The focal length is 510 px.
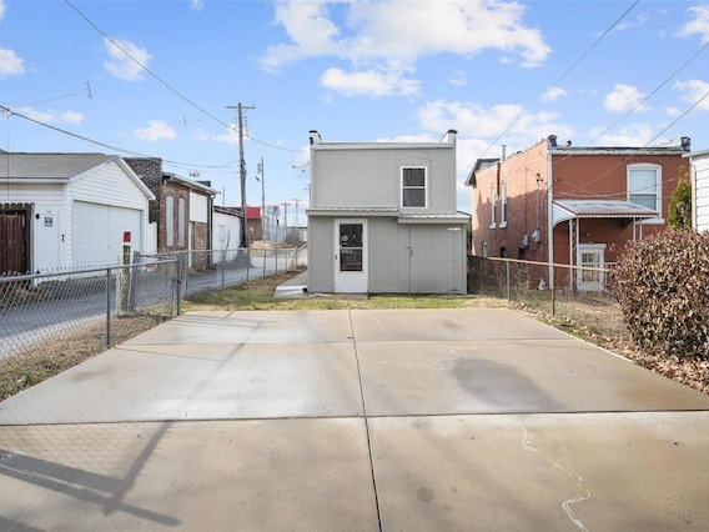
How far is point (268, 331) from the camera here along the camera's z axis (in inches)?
327

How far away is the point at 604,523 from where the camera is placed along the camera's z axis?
108 inches

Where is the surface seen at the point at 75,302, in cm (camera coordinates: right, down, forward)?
(-545, 72, 995)

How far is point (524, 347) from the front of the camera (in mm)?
7039

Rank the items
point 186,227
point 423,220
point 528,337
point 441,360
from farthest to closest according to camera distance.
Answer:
point 186,227 > point 423,220 > point 528,337 > point 441,360

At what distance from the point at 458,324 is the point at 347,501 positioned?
20.7ft

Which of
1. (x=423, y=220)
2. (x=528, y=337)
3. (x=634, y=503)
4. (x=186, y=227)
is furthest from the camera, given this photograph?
(x=186, y=227)

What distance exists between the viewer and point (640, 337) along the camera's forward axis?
6.84 meters

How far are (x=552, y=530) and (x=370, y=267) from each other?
12.4 meters

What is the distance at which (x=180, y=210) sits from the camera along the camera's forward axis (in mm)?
24338

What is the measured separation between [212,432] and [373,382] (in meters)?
1.88

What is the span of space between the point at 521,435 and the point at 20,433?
388 centimetres

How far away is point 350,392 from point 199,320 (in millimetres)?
5313

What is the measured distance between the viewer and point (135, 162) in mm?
22157

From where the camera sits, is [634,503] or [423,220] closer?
[634,503]

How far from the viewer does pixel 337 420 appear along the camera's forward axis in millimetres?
4255

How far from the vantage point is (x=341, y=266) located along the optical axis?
15041 mm

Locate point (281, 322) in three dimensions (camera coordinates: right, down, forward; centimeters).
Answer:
(-132, 103, 921)

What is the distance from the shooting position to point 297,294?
584 inches

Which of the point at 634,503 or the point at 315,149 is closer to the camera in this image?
the point at 634,503

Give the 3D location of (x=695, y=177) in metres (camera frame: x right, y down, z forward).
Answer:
(5.99, -1.54, 8.89)

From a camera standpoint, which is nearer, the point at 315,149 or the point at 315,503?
the point at 315,503

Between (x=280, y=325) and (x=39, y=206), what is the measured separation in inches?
394
